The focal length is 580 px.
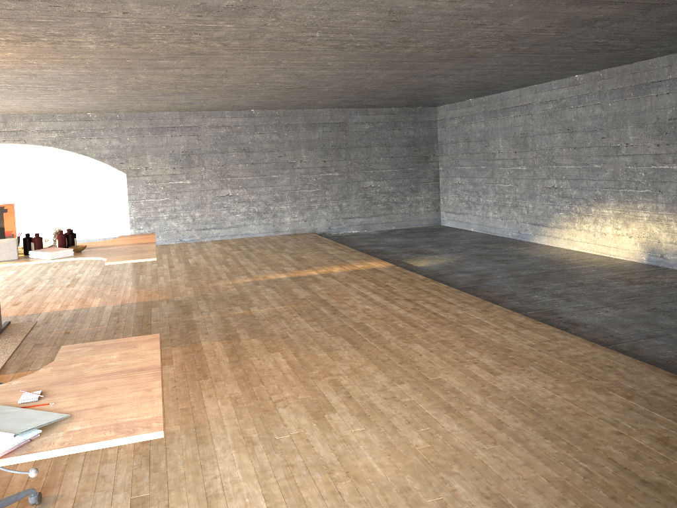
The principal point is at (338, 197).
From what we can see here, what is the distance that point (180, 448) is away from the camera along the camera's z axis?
9.78ft

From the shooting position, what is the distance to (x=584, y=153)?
8.51 metres

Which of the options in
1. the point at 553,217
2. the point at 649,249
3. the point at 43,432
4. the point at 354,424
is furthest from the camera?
the point at 553,217

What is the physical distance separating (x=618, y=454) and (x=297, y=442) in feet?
5.05

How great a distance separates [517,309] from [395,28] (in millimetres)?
2892

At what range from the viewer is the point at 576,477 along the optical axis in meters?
2.55

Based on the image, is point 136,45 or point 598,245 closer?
point 136,45

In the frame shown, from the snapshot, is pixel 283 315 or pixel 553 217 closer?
pixel 283 315

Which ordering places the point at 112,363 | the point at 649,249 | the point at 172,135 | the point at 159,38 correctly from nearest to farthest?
the point at 112,363 → the point at 159,38 → the point at 649,249 → the point at 172,135

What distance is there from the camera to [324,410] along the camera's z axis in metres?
3.35

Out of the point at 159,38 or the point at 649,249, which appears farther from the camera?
the point at 649,249

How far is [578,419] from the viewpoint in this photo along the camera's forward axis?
309 cm

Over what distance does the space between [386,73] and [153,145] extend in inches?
216

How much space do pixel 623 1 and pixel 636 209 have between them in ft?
13.4

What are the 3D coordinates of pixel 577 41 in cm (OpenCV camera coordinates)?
(240, -157, 586)

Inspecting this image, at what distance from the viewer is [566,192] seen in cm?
892

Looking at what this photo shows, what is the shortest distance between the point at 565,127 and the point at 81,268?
7.60m

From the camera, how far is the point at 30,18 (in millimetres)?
4058

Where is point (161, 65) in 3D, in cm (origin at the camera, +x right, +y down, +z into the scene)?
(-186, -138, 615)

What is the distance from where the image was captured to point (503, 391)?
350cm

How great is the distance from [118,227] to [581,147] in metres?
8.33

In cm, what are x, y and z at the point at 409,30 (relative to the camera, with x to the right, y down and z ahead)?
(61, -143, 499)

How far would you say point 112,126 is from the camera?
1079cm
